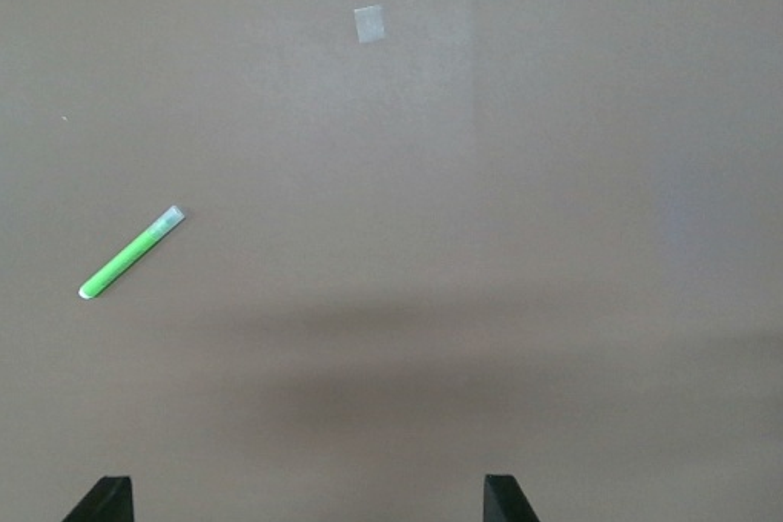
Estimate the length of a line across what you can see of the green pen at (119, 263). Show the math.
Real size: about 13.2 cm
Edge pixels: (82, 297), (179, 211)
Size in the image = sqrt((179 - 82)^2 + (297 - 211)^2) = 130 px
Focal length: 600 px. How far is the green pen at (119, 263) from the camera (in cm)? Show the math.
Depth = focal length * real size / size in the image = 600 * 13.2 / 130 = 60.9 cm
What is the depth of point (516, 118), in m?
0.541
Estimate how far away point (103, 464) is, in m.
0.622
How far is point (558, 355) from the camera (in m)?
0.573
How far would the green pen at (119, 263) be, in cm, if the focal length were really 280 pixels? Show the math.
Depth = focal length * real size / size in the image = 280 * 13.2 / 130 = 28.4 cm
